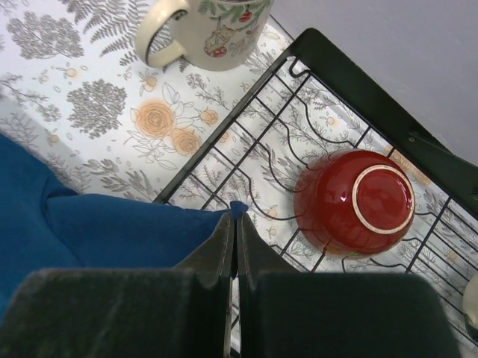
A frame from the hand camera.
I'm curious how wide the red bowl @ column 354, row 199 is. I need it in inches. I'd say 4.2 inches.
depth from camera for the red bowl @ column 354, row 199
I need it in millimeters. About 247 millimeters from the camera.
